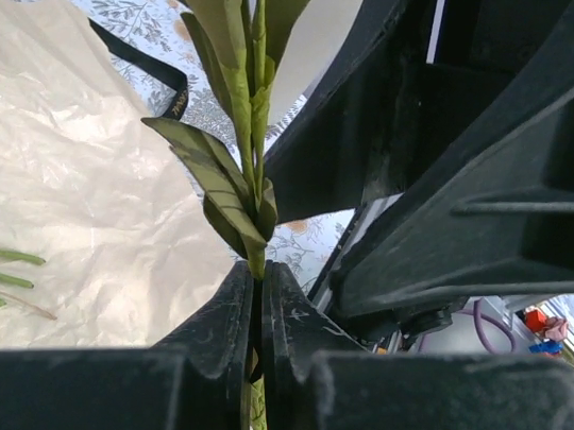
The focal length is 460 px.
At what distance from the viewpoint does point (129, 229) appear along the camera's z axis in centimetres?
41.4

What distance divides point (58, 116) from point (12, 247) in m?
0.145

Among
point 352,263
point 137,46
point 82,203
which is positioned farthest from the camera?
point 137,46

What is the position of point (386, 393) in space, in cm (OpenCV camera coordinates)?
(0.7, 1.2, 3.2)

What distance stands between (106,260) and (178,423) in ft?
1.244

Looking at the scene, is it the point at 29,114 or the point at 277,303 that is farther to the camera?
the point at 29,114

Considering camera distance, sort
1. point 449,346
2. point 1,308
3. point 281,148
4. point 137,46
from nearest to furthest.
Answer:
point 281,148
point 1,308
point 137,46
point 449,346

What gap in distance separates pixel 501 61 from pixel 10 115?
404 mm

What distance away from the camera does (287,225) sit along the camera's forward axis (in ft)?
1.799

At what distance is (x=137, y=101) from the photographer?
0.480 m

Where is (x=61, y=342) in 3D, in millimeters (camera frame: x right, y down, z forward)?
(-167, 94, 330)

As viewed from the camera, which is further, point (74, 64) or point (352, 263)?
point (74, 64)

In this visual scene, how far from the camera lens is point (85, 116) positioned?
1.440ft

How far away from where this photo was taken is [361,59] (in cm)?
14.2

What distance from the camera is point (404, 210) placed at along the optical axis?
4.03 inches

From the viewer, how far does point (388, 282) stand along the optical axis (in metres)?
0.106

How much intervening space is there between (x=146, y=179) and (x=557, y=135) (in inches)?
15.69

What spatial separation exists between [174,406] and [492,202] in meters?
0.098

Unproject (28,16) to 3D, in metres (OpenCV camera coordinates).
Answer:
(-0.252, -0.193, 0.431)

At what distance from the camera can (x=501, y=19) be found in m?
0.144

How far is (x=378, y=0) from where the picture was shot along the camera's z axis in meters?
0.150

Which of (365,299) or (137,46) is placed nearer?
(365,299)

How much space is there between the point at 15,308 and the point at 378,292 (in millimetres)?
312
